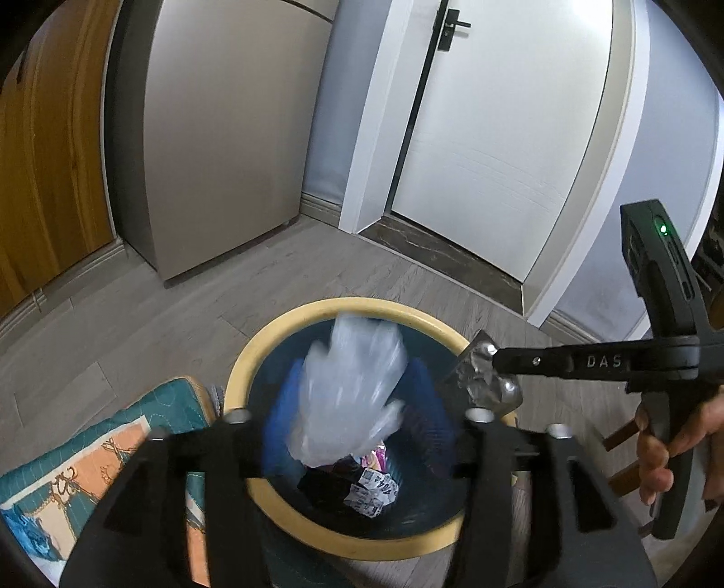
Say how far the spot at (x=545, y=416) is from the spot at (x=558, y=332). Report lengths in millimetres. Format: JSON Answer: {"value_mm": 385}
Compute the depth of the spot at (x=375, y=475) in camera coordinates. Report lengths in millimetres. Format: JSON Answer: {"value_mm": 322}
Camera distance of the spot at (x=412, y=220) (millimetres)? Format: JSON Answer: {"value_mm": 1234}
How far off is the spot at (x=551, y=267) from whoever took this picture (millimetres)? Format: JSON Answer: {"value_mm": 755}
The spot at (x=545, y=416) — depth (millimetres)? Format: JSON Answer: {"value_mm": 529}
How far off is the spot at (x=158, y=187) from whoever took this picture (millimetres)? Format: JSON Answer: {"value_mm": 445}
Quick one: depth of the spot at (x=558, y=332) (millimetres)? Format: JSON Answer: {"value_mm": 783}
